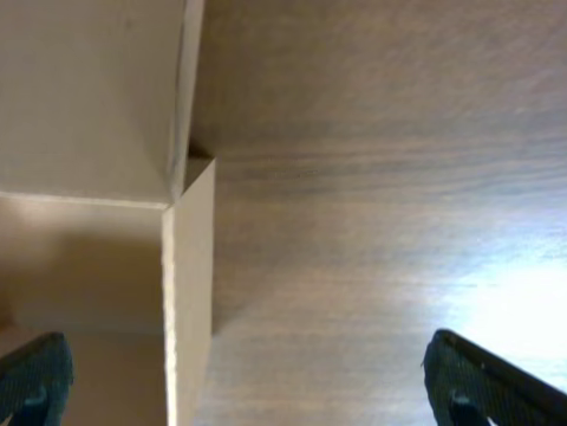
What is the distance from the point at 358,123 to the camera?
223mm

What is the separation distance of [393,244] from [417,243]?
0.014m

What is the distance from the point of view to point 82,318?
0.268 m

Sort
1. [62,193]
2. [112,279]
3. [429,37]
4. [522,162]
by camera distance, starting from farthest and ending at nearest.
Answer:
[112,279] → [522,162] → [429,37] → [62,193]

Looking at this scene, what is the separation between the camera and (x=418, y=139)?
8.90 inches

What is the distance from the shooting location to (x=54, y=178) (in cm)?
12.8

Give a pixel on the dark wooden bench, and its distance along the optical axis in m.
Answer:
[404, 213], 0.241 m

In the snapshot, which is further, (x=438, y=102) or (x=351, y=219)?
(x=351, y=219)

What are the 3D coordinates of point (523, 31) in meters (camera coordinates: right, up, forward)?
(0.124, 0.094, 0.208)

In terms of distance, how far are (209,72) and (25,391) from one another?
0.596 feet

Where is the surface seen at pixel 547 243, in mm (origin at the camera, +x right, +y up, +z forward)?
(162, -19, 247)

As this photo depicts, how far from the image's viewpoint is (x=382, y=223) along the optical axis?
243mm

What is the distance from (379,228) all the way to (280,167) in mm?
73

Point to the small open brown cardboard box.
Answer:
(188, 297)

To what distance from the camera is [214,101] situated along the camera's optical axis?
218 millimetres

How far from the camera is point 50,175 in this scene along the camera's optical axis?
0.421 feet

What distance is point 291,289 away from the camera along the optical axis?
259mm

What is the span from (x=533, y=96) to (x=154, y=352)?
0.918 feet

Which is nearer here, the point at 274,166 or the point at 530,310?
the point at 274,166
